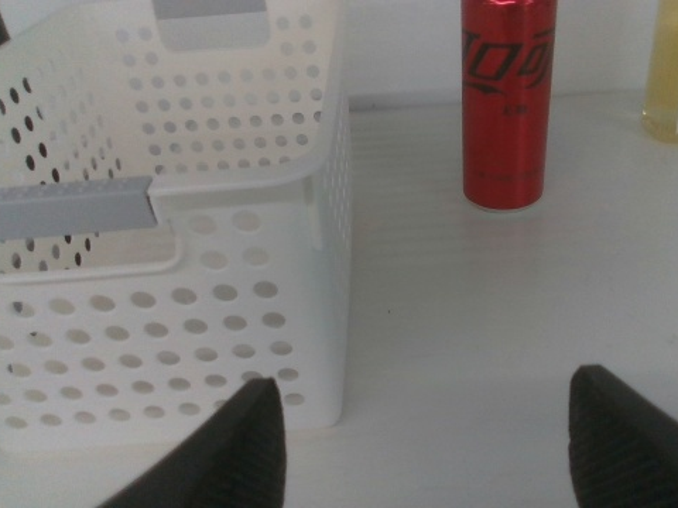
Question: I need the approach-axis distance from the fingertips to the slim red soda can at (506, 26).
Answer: 276mm in the pointing direction.

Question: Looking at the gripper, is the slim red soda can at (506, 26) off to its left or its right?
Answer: Confirmed: right.

